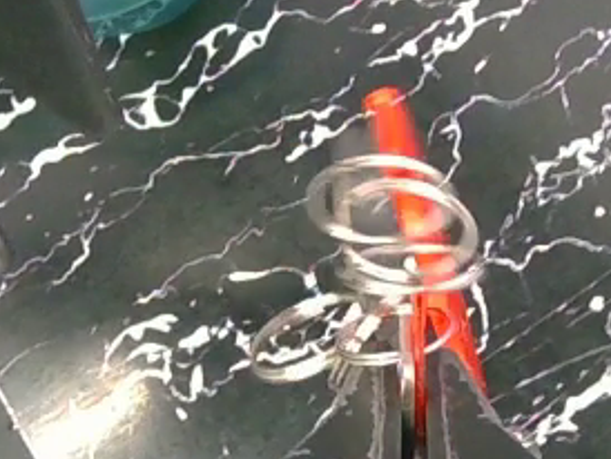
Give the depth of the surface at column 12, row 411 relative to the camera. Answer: about 42 centimeters
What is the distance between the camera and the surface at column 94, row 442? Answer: about 41 centimeters
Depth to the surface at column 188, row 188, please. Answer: about 45 centimeters
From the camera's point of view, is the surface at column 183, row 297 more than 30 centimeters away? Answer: yes
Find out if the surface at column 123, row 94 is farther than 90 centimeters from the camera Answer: no
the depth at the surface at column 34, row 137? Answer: about 47 centimeters
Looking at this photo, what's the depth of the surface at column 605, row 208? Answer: about 43 centimeters
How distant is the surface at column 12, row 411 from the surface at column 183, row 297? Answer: about 9 centimeters
